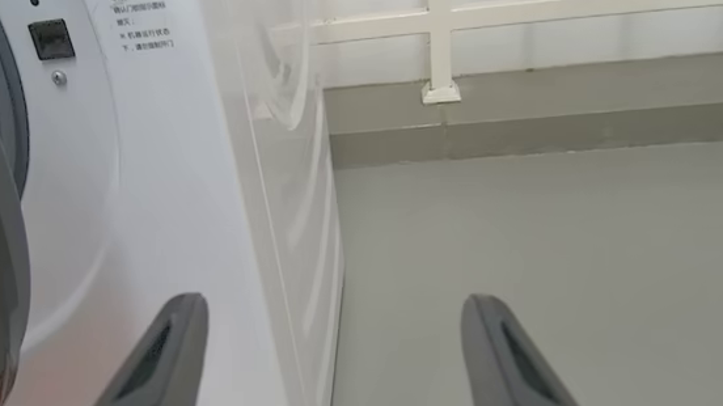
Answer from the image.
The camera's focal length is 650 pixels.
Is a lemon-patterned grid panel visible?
no
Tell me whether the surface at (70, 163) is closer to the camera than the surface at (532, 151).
yes
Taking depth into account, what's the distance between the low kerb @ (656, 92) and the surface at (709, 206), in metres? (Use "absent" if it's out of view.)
0.31 meters
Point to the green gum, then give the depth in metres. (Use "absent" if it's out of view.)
absent
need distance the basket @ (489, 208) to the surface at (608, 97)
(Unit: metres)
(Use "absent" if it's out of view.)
absent
